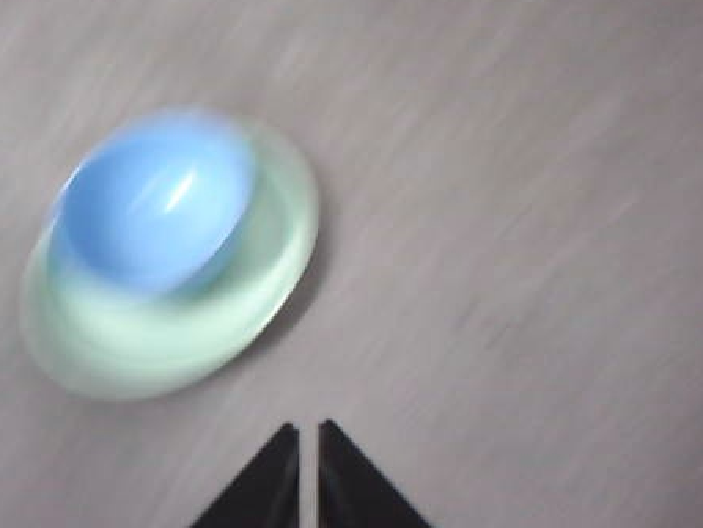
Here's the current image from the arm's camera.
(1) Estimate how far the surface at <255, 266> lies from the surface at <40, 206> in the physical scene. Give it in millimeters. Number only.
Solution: 201
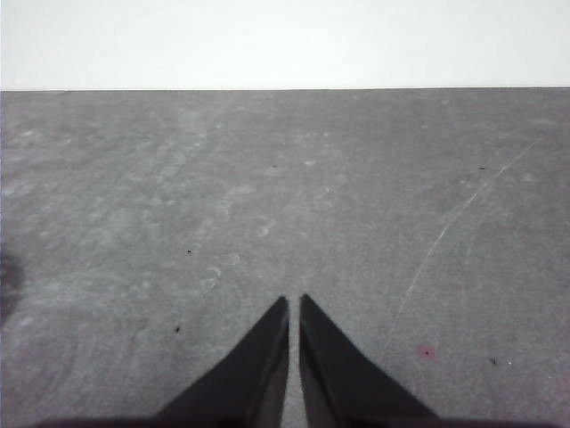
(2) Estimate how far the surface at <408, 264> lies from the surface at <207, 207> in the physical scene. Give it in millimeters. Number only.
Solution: 197
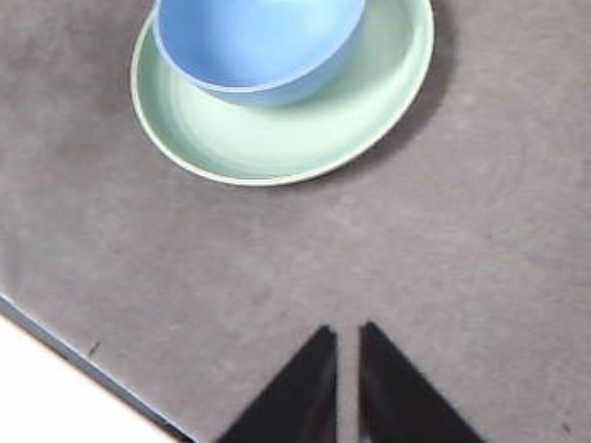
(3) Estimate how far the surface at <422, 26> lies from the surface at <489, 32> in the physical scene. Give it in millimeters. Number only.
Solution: 45
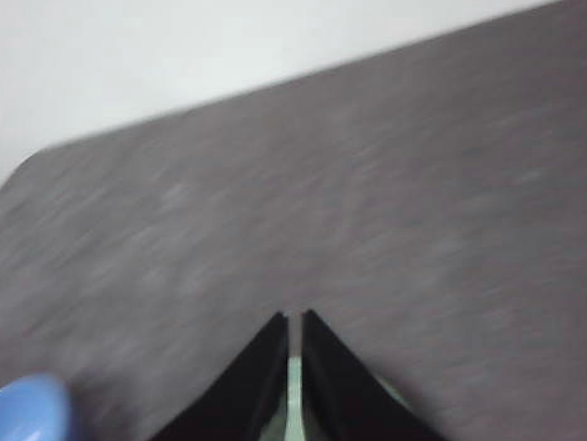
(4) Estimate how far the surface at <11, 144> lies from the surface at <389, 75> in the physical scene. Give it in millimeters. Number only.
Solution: 703
